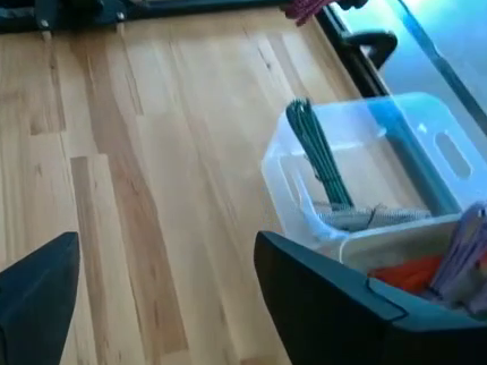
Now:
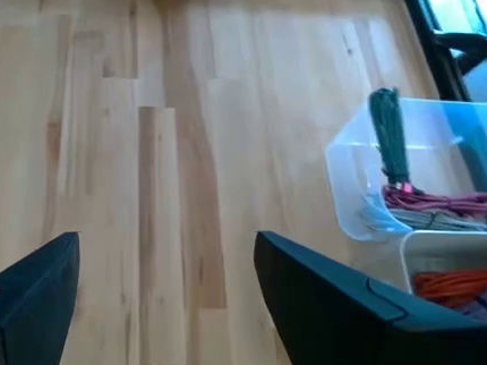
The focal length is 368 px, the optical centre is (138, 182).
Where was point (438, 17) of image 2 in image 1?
[343, 19]
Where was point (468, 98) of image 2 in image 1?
[384, 90]
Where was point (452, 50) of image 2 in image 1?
[362, 48]
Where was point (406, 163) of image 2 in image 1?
[334, 167]
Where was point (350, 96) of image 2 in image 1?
[276, 109]
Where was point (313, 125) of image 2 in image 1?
[245, 143]
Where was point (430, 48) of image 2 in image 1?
[342, 50]
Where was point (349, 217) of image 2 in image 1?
[295, 228]
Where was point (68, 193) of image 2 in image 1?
[9, 260]
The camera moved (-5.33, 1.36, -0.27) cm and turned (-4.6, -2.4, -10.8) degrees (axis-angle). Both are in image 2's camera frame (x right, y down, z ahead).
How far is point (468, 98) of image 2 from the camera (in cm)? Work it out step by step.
Match in image 1: (384, 90)
Lens distortion: small
With the camera's turn undone = (384, 90) rotated by (4.6, 2.4, 10.8) degrees = (428, 107)
Parallax in x = 428 - 468 = -40 px
Pixels from centre = 428 - 138 = 290 px
Depth = (focal length * move right - pixels from centre * move ahead) / parallax = (368 * (-5.33) - 290 * (-0.27)) / (-40) = (-1961.44 - (-78.3)) / (-40) = -1883.14 / (-40) = 47.1 cm
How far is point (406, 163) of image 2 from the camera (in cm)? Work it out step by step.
Match in image 1: (334, 167)
Lens distortion: small
With the camera's turn undone = (334, 167) rotated by (4.6, 2.4, 10.8) degrees = (357, 176)
Parallax in x = 357 - 406 = -49 px
Pixels from centre = 357 - 138 = 219 px
Depth = (focal length * move right - pixels from centre * move ahead) / parallax = (368 * (-5.33) - 219 * (-0.27)) / (-49) = (-1961.44 - (-59.13)) / (-49) = -1902.31 / (-49) = 38.8 cm
